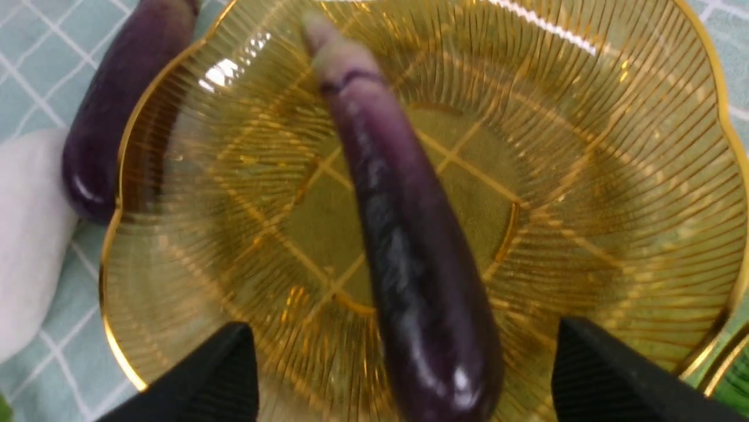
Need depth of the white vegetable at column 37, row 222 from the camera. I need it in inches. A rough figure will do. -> 10 inches
